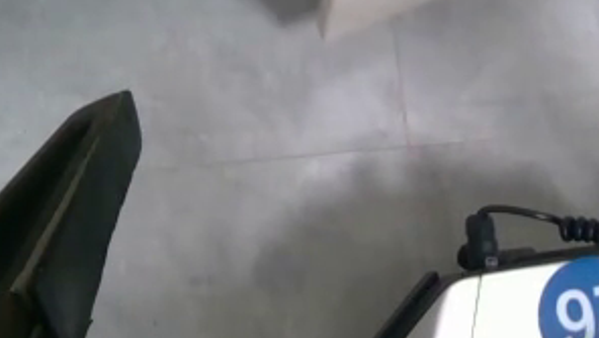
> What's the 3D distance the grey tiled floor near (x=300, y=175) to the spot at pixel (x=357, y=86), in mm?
130
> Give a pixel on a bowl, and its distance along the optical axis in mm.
not in the image
